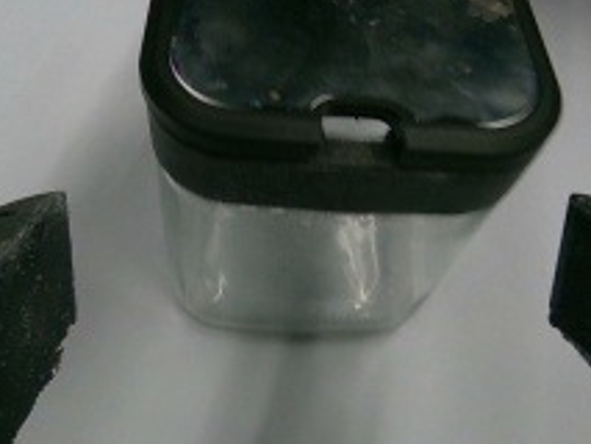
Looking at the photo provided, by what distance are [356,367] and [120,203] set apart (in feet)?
0.280

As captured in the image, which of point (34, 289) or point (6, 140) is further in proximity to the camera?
point (6, 140)

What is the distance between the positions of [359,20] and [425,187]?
0.034 metres

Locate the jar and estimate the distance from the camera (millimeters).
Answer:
(339, 115), 102 millimeters

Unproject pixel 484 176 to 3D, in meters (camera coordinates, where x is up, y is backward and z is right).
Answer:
(0.008, -0.106, 0.032)

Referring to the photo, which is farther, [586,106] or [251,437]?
[586,106]

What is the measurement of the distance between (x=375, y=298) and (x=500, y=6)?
7.1 cm

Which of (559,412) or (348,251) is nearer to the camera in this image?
(348,251)

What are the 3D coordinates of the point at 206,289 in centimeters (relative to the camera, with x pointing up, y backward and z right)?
(-1.6, -14.7, -2.2)

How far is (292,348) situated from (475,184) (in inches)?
3.15

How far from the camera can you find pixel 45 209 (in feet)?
0.278

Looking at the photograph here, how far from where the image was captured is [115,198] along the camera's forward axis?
7.26 inches

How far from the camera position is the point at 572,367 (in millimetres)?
177

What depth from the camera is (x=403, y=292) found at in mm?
149

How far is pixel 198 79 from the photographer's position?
0.101 m

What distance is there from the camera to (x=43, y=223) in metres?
0.083

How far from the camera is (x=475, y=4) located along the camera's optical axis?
0.119 meters

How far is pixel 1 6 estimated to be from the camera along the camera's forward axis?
0.726 feet
